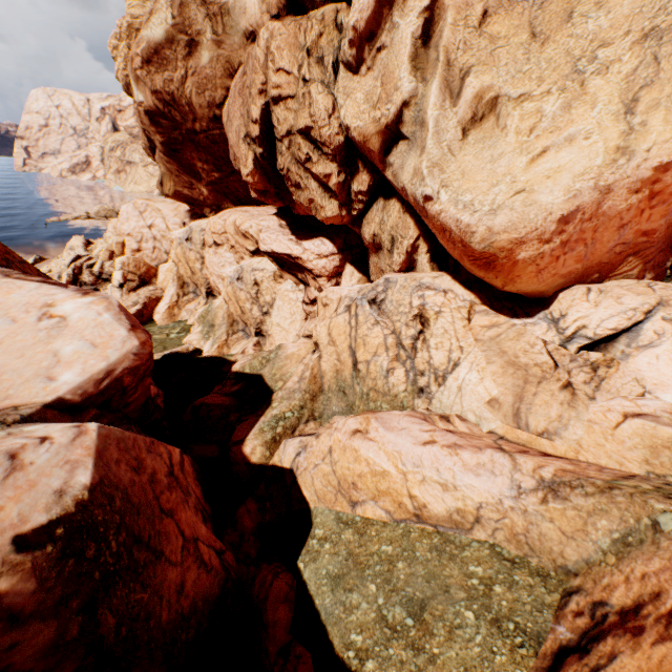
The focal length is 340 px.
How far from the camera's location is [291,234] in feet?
73.5

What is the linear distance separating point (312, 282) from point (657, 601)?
20189mm

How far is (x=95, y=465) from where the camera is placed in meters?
6.50

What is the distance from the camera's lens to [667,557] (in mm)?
5941

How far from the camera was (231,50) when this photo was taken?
21.5 m

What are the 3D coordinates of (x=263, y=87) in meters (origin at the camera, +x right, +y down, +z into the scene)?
(-3.38, -11.49, 15.55)

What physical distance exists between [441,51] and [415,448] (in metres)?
13.2

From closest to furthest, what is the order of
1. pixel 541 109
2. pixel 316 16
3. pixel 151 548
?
1. pixel 151 548
2. pixel 541 109
3. pixel 316 16

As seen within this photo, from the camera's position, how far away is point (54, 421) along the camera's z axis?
8.41m

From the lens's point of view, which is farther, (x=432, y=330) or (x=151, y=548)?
(x=432, y=330)

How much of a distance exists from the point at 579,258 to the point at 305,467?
40.3 ft

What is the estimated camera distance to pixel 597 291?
12281 millimetres

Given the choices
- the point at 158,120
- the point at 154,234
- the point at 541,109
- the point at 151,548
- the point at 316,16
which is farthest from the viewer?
the point at 154,234

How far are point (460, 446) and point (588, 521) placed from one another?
3.61 meters

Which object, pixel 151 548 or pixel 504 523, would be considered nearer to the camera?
pixel 151 548

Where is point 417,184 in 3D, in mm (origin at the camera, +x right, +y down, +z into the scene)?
(2740, -5108, 11312)

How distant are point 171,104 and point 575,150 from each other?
25968 millimetres

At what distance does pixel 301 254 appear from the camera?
21359mm

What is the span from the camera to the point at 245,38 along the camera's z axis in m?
21.2

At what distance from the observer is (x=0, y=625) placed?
15.4 feet

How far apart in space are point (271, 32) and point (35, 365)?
1619 cm

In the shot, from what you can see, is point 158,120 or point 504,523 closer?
point 504,523

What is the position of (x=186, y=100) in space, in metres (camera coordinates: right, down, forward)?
(-10.58, -16.67, 23.77)
